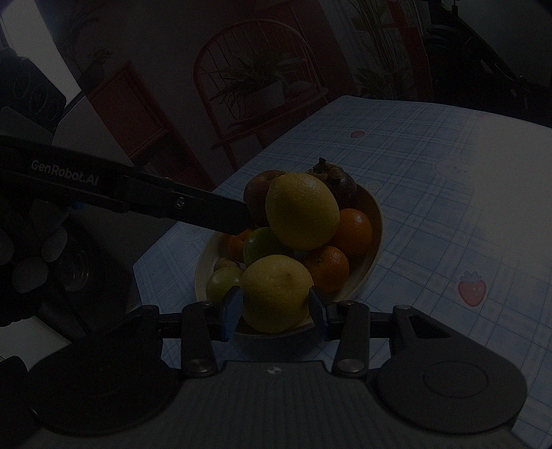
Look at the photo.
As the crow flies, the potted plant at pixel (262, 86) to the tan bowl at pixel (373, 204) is 0.71 m.
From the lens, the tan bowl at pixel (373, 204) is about 0.21 m away.
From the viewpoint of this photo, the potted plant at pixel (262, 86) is 0.76 m away.
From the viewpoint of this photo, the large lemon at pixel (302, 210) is 0.18 m away.
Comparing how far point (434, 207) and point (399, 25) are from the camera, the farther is point (399, 25).
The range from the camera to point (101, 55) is 0.55 m.
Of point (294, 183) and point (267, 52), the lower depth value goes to point (294, 183).
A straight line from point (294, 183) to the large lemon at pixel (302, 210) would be 0.02 m long.
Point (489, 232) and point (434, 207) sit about 0.06 m from each other.
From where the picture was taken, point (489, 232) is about 0.16 m away.
